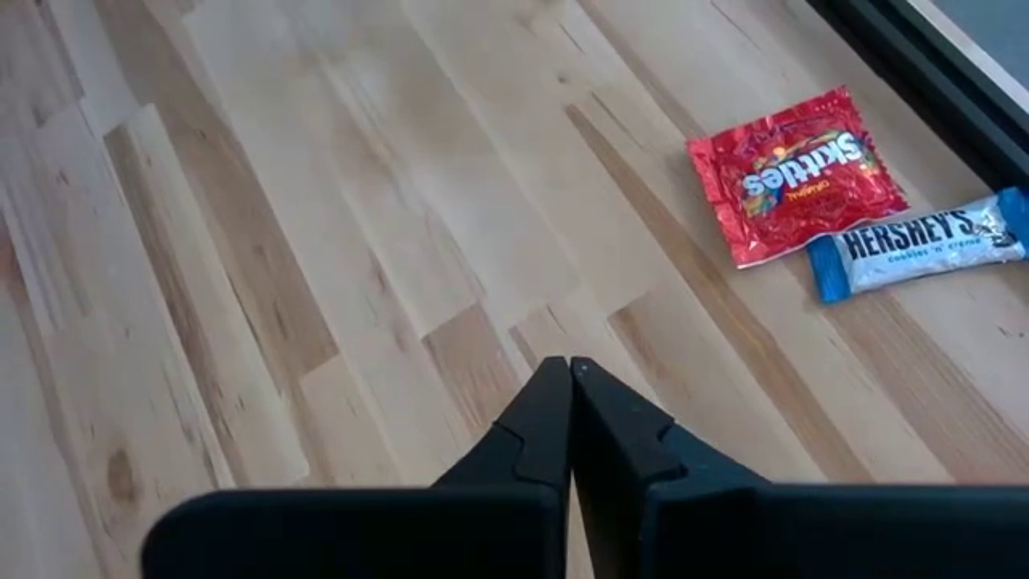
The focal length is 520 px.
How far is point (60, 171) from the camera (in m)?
0.359
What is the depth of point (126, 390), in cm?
31.3
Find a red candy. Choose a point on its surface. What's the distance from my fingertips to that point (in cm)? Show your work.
Where the fingertips would meet: at (575, 379), depth ≈ 10.9 cm
Red candy: at (795, 169), depth ≈ 25.4 cm
Ahead = object depth - fingertip depth = 25.4 - 10.9 = 14.5 cm
Right of the fingertips ≈ 12.1 cm
Down from the fingertips ≈ -7.7 cm
Straight-line distance = √(ahead² + right² + down²) = √(14.5² + 12.1² + (-7.7)²) = 20.4 cm
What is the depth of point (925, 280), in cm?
24.2
